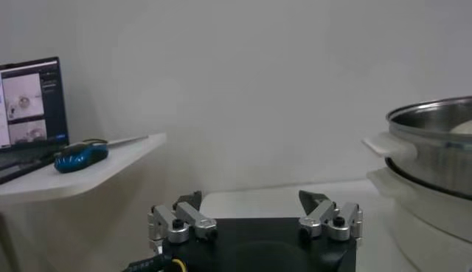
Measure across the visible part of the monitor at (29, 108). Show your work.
Physical size ≈ 22.8 cm
Edge pixels: (25, 62), (34, 146)
Size in the image = √((34 - 25)² + (146 - 62)²) = 84 px
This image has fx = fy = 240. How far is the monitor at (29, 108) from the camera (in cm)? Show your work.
Distance = focal length · physical size / size in the image = 240 · 22.8 / 84 = 65.1 cm
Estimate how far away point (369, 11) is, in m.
0.583
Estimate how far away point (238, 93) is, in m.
0.673
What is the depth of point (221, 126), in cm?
70.0
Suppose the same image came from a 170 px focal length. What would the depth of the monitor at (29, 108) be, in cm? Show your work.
Distance = focal length · physical size / size in the image = 170 · 22.8 / 84 = 46.1 cm
